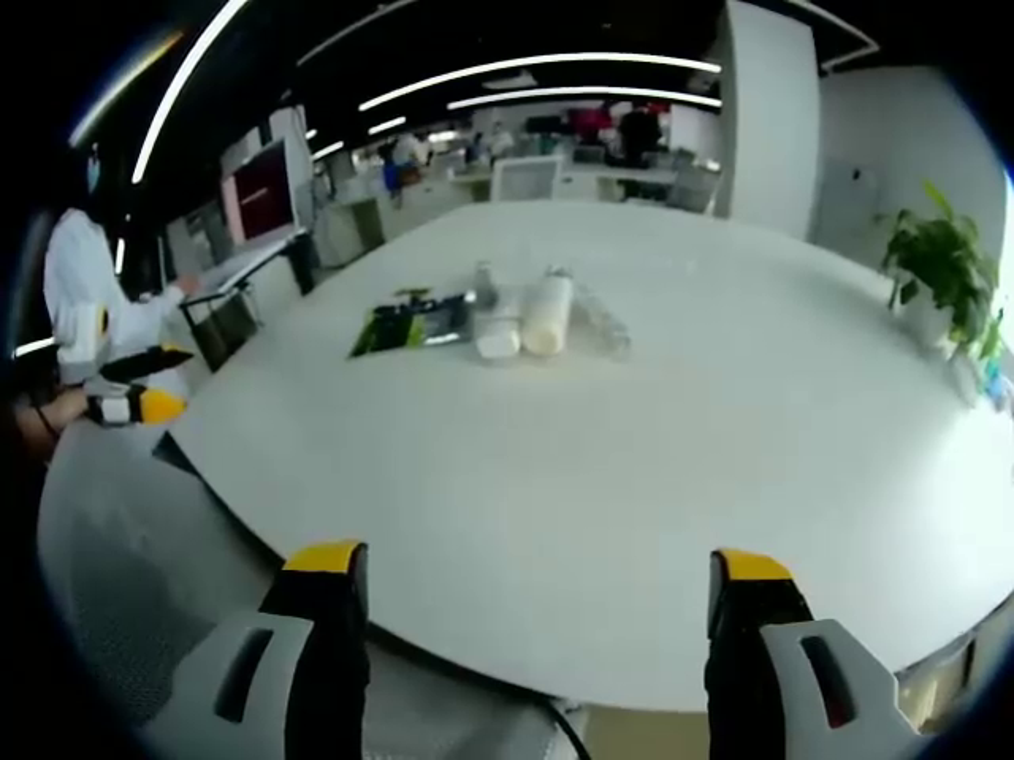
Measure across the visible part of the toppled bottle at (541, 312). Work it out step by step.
True span: about 4.7 cm
Edge pixels: (523, 310), (569, 317)
Span in the image = sqrt((569 - 523)^2 + (317 - 310)^2) = 47 px
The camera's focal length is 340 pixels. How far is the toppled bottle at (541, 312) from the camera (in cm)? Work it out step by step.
Distance = focal length * true span / span in the image = 340 * 4.7 / 47 = 34.0 cm
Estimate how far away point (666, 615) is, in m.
0.15
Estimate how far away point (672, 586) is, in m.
0.16
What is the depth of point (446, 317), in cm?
40.2
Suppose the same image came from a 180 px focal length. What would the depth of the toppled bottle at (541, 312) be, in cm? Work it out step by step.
Distance = focal length * true span / span in the image = 180 * 4.7 / 47 = 18.0 cm
